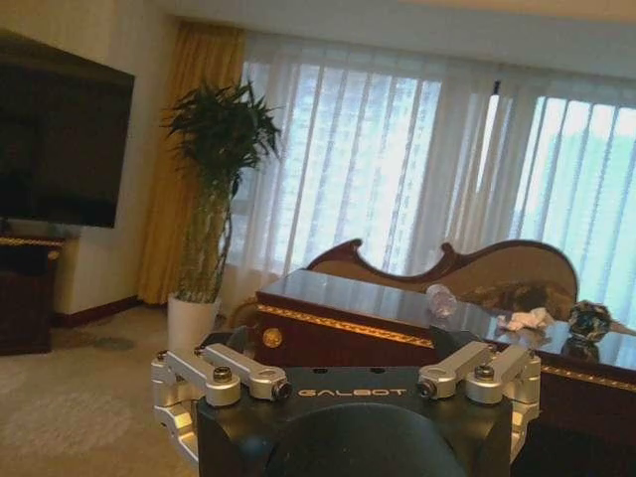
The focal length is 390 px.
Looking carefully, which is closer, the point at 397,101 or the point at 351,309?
the point at 351,309

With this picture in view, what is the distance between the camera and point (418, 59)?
286.3 cm

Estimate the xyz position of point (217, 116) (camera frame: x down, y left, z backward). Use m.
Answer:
(-0.728, 0.587, -2.245)

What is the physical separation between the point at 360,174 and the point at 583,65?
61.64 inches

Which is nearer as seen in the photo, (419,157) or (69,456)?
(69,456)

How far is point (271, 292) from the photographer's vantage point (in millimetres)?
886

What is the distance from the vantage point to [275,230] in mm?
3095

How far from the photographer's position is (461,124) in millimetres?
2867

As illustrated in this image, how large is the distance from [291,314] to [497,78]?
2733 millimetres

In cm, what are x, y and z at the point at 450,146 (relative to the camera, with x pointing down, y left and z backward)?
(-71.4, -97.9, -288.4)

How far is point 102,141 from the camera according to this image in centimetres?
218.3

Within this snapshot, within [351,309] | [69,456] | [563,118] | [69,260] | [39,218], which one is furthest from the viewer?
[563,118]

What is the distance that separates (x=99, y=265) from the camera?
2.60m

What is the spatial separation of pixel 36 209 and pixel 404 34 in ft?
7.68

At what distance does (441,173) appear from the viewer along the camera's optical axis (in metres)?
2.90

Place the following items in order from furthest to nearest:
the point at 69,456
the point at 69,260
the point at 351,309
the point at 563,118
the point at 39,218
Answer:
1. the point at 563,118
2. the point at 69,260
3. the point at 39,218
4. the point at 69,456
5. the point at 351,309

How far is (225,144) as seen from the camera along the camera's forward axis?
2.28m

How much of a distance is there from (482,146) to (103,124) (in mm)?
2508

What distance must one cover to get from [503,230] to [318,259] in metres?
1.45

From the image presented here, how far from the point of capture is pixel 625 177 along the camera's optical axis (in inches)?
107.08

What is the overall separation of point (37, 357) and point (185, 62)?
2.21 metres

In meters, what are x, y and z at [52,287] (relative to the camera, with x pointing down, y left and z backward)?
(0.243, 1.436, -2.082)

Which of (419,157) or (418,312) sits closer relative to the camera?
(418,312)
